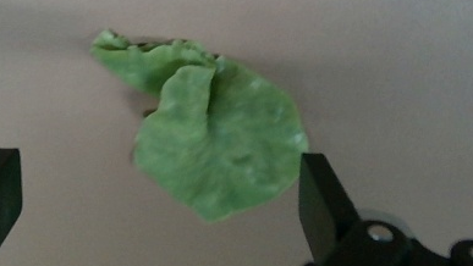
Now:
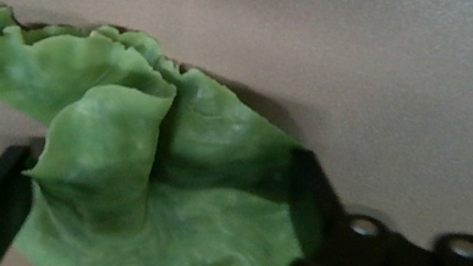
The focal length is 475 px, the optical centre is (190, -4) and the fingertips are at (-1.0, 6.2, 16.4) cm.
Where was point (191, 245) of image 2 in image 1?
[229, 149]
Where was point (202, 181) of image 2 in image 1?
[231, 112]
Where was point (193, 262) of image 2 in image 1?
[231, 157]
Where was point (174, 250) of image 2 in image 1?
[220, 151]
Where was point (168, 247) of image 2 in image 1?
[217, 149]
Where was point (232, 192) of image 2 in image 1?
[248, 117]
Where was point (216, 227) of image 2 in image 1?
[241, 138]
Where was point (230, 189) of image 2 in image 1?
[246, 115]
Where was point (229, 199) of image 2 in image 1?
[246, 121]
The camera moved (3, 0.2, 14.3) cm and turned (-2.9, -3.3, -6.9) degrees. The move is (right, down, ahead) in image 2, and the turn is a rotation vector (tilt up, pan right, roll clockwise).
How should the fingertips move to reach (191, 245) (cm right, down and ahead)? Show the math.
Match in image 1: (229, 149)
Lens distortion: small
With the camera's turn undone = (229, 149) rotated by (2.9, 3.3, 6.9) degrees = (239, 129)
Shift in y = 129 - 245 = -116 px
Pixels from centre = 129 - (-4) = 133 px
Depth = (focal length · move down - pixels from centre · move ahead) / shift = (475 · 0.2 - 133 · 14.3) / (-116) = (95 - 1901.9) / (-116) = -1806.9 / (-116) = 15.6 cm
Right of the camera = (x - centre x) · depth / focal length = (191 - 190) · 15.6 / 475 = 0.0 cm
Down from the camera = (y - centre y) · depth / focal length = (245 - (-4)) · 15.6 / 475 = 8.2 cm
Offset = (right, down, depth) - fingertips = (0.0, 8.2, 15.6) - (-1.0, 6.2, 16.4) = (1.0, 2.0, -0.8) cm
Between the fingers? no
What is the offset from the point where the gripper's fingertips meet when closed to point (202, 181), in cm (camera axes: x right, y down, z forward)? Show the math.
Match in image 1: (231, 112)
Lens distortion: small
With the camera's turn undone = (231, 112) rotated by (2.9, 3.3, 6.9) degrees = (245, 93)
Shift in y = 93 - 181 = -88 px
Pixels from centre = 93 - (-4) = 97 px
Depth = (focal length · move down - pixels from centre · move ahead) / shift = (475 · 0.2 - 97 · 14.3) / (-88) = (95 - 1387.1) / (-88) = -1292.1 / (-88) = 14.7 cm
Right of the camera = (x - centre x) · depth / focal length = (202 - 190) · 14.7 / 475 = 0.4 cm
Down from the camera = (y - centre y) · depth / focal length = (181 - (-4)) · 14.7 / 475 = 5.7 cm
Offset = (right, down, depth) - fingertips = (0.4, 5.7, 14.7) - (-1.0, 6.2, 16.4) = (1.4, -0.5, -1.7) cm
Between the fingers? yes
